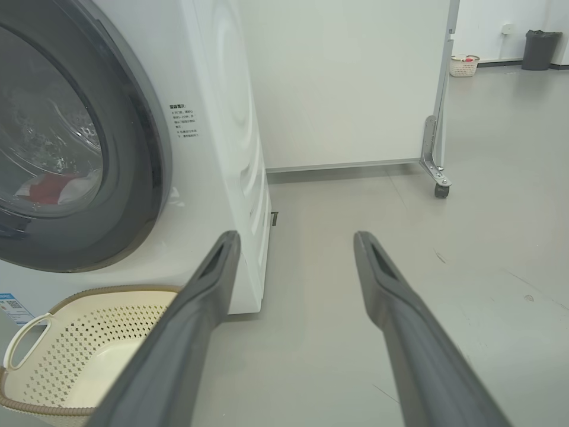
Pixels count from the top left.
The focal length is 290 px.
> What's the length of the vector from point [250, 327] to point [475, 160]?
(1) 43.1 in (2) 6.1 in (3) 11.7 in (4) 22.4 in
1
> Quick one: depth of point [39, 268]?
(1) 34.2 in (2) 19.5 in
2
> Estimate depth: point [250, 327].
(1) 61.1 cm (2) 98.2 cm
1
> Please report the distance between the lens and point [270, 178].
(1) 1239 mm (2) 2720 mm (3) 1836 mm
1
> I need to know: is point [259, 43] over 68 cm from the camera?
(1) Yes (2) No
1
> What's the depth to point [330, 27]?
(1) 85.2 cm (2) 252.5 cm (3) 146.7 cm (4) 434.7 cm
1
